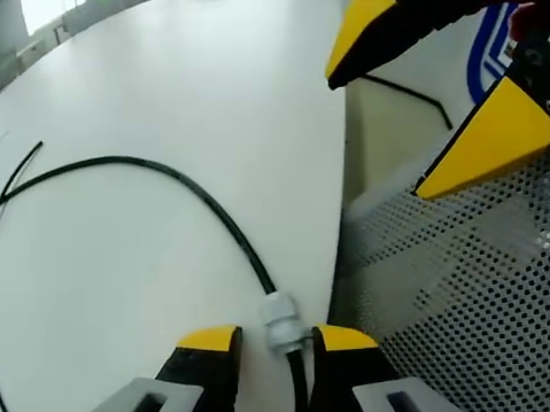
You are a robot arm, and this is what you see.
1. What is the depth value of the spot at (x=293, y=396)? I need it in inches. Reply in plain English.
The distance from the camera to the spot at (x=293, y=396) is 3.8 in.
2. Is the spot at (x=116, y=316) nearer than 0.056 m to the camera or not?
No
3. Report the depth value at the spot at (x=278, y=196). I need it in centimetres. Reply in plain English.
The spot at (x=278, y=196) is at a depth of 16.8 cm.
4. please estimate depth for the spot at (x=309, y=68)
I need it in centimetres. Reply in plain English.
The range from the camera to the spot at (x=309, y=68) is 29.5 cm.
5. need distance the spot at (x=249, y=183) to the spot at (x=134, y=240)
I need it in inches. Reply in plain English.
The distance separating the spot at (x=249, y=183) and the spot at (x=134, y=240) is roughly 3.5 in.
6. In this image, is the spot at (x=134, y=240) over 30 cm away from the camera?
No
